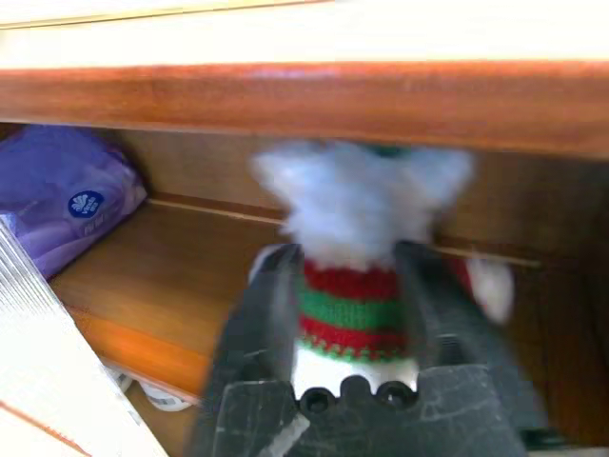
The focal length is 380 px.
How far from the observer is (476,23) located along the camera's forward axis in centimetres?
6.1

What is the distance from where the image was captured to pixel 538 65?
54 millimetres

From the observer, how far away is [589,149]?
6.4cm

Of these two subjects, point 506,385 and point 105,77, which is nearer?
point 506,385

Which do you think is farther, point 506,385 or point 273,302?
point 273,302

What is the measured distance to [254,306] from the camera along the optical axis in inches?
3.33

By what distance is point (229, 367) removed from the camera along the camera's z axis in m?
0.070

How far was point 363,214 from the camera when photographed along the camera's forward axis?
11.4 cm

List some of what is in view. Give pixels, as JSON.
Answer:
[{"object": "purple box", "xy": [67, 204]}]

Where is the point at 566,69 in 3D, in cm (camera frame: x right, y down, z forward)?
(4.2, -2.5, 5.9)

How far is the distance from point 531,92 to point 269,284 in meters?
0.065

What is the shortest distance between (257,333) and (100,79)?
73 millimetres

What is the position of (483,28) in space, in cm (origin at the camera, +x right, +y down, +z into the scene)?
(2.8, -3.1, 5.8)

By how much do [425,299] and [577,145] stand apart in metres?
0.040

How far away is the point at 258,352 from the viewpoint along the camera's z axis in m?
0.072

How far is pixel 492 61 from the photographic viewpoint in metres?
0.048

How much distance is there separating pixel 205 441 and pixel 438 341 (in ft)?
0.149
